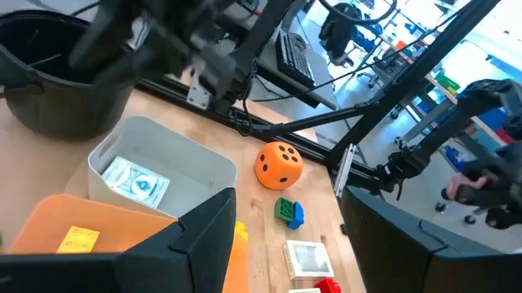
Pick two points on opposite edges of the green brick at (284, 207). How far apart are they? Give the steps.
Physical span ≈ 4.5 cm
Edges: (284, 198), (284, 219)
Span in the image = 219 − 198 = 21 px
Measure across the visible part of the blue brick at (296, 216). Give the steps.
Physical span ≈ 5.1 cm
Edges: (293, 229), (300, 205)
Span in the image = √((300 − 293)² + (229 − 205)²) = 25 px
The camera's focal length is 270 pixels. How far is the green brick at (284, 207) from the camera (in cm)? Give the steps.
Depth = focal length × physical span / span in the image = 270 × 4.5 / 21 = 57.9 cm
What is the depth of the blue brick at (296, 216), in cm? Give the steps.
Depth = focal length × physical span / span in the image = 270 × 5.1 / 25 = 55.1 cm
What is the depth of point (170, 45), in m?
0.236
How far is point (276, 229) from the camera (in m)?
0.519
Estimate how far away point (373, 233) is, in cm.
7.9
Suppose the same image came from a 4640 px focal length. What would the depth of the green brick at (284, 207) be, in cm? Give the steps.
Depth = focal length × physical span / span in the image = 4640 × 4.5 / 21 = 994.3 cm
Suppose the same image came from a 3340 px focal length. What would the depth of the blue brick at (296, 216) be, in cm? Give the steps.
Depth = focal length × physical span / span in the image = 3340 × 5.1 / 25 = 681.4 cm
